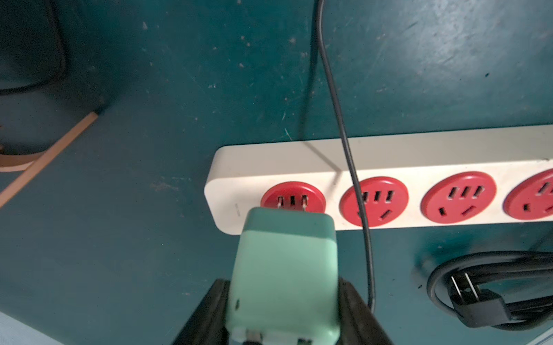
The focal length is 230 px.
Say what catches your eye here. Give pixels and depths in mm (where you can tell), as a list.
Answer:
- thin black cord (350, 160)
- end socket (314, 201): 125 mm
- mint-green plug adapter (283, 269): 89 mm
- cream power strip (440, 155): 116 mm

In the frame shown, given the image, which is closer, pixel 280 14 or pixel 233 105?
pixel 280 14

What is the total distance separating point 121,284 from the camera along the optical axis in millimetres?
255

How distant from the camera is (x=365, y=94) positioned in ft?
0.390

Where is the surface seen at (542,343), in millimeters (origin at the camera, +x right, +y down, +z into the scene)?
(402, 242, 349)

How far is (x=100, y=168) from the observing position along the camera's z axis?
15.5 centimetres

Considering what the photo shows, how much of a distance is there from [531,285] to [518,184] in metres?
0.212

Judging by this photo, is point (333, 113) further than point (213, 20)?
Yes

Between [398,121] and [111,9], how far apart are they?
0.483ft

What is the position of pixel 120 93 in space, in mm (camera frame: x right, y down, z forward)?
(-82, -39, 122)

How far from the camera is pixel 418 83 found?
11.4 cm

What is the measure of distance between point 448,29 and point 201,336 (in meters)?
0.148

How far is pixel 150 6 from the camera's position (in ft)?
0.321

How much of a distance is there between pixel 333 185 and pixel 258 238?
1.94 inches

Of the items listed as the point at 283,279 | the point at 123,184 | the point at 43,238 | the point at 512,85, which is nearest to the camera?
the point at 283,279

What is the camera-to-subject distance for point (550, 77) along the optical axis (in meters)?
0.111

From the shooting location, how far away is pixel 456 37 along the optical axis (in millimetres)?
101

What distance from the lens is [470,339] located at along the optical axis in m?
0.345
